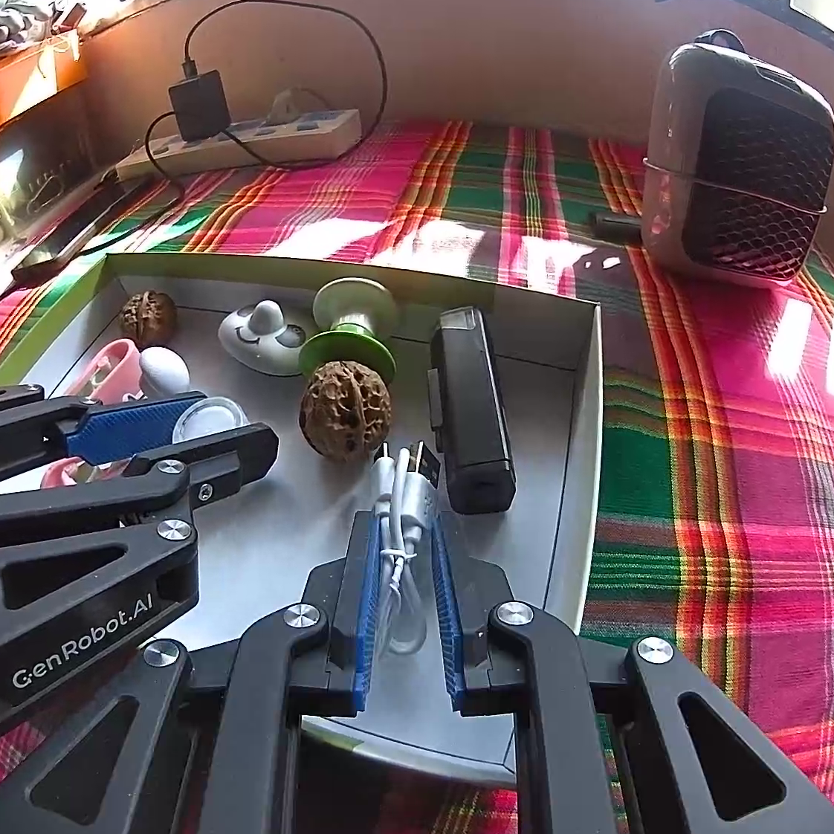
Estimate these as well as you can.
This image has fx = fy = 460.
Prompt: Say whether the large walnut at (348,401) appears up or down from the plaid cloth at (777,531) in the image.
Response: up

Prompt: Which way must the large walnut move to reach the plaid cloth at (777,531), left or right?
Response: right

Prompt: which direction does the small heater need to be dragged to reach the large walnut, right or left?
Response: left

Prompt: To put the small heater at the plaid cloth at (777,531), which way in the frame must it move? Answer with up or down.
Response: down

Prompt: Is the large walnut more than 0.01 m wide from edge to edge? (yes/no)
Response: yes

